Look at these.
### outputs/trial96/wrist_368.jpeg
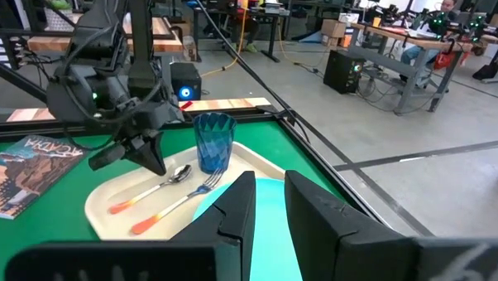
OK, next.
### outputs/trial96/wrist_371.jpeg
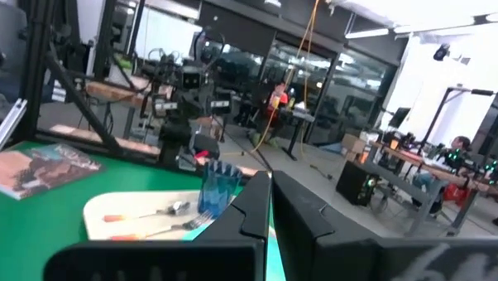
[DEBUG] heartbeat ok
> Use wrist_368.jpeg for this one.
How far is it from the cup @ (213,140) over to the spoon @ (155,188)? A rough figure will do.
approximately 15 cm
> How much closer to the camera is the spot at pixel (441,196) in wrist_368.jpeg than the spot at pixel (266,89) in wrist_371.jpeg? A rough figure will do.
256 cm
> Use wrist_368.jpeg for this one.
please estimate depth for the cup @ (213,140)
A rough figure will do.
approximately 55 cm
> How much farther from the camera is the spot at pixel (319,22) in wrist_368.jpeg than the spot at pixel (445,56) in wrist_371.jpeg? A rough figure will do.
129 cm
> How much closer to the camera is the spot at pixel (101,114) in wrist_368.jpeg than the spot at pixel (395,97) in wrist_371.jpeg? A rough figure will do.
462 cm
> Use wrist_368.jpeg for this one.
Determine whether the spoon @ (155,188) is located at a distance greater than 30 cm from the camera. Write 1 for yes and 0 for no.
1
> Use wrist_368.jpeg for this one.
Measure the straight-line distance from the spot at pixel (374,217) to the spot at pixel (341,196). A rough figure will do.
approximately 8 cm
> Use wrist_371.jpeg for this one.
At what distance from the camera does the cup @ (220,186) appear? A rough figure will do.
approximately 59 cm
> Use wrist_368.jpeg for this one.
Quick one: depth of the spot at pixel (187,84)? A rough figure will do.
approximately 210 cm
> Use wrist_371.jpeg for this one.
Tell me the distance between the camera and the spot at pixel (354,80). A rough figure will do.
approximately 516 cm
